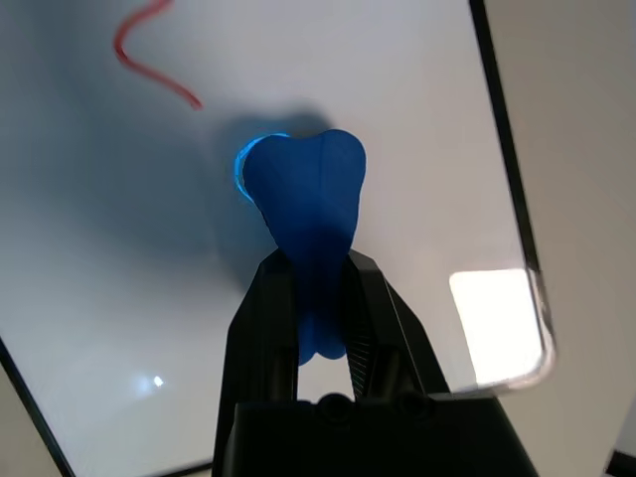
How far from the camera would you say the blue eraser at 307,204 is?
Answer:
The blue eraser at 307,204 has a depth from the camera of 12 cm.
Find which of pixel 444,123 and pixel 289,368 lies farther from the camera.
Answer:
From the camera's viewpoint, the farther of pixel 444,123 and pixel 289,368 is pixel 444,123.
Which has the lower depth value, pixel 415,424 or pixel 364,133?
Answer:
Measured from the camera, the closer of pixel 415,424 and pixel 364,133 is pixel 415,424.
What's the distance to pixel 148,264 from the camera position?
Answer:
Along the camera's viewing axis, pixel 148,264 is 17 cm out.
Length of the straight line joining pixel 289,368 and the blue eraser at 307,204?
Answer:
Measured point to point, pixel 289,368 and the blue eraser at 307,204 are 6 cm apart.
